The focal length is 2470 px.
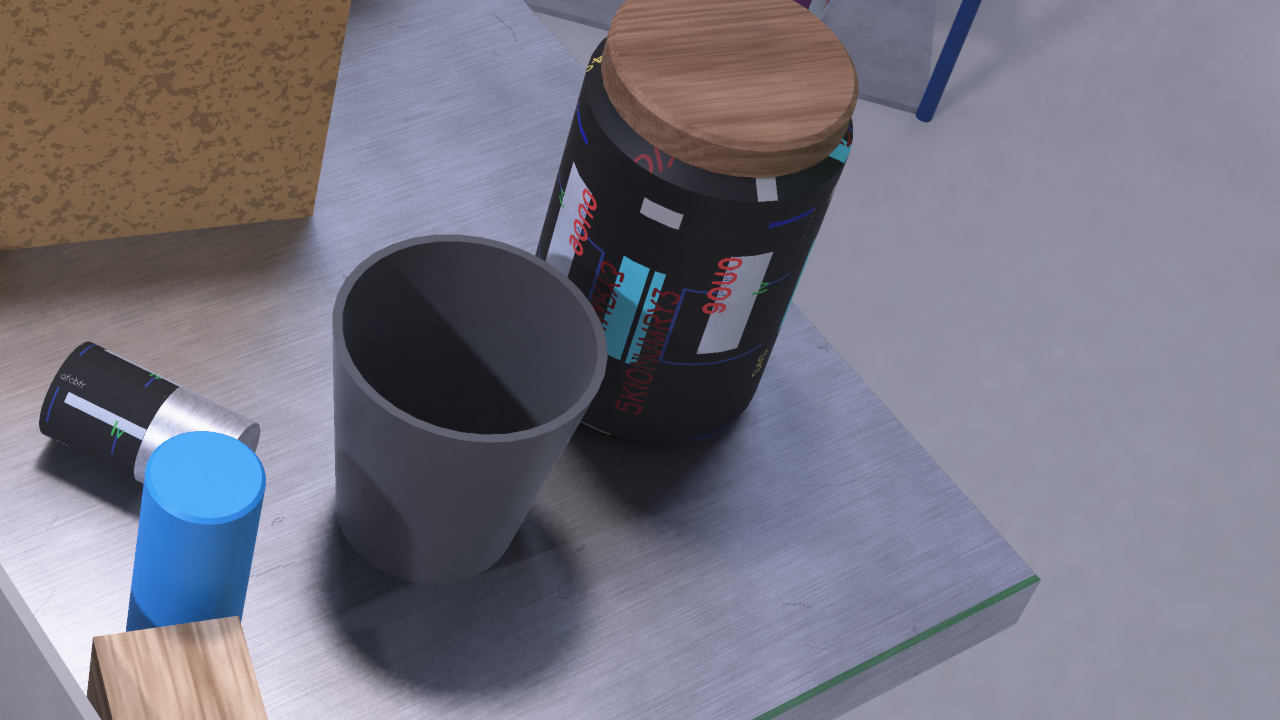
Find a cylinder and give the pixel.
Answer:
[195,531]

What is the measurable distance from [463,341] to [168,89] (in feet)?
0.43

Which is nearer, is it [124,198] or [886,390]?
[124,198]

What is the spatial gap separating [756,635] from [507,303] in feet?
0.44

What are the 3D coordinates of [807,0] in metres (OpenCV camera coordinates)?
(0.150, -0.322, 2.214)

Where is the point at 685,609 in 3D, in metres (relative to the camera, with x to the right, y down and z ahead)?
(0.015, 0.081, 0.804)

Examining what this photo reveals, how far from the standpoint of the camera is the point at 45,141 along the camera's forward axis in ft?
2.66

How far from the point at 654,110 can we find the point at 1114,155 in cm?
153.8

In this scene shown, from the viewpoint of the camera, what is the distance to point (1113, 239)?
2.15 m

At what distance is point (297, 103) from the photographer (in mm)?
839

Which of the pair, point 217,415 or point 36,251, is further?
point 36,251

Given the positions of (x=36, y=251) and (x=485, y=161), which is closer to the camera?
(x=36, y=251)

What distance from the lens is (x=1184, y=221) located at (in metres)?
2.18

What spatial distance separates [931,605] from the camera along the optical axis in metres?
0.83

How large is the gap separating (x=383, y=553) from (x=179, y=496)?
10.4cm

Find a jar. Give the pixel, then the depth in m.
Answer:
(697, 200), 0.757 m

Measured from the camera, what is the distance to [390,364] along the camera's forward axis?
2.599 ft

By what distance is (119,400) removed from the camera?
0.77 meters

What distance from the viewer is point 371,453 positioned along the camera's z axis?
74.0 cm
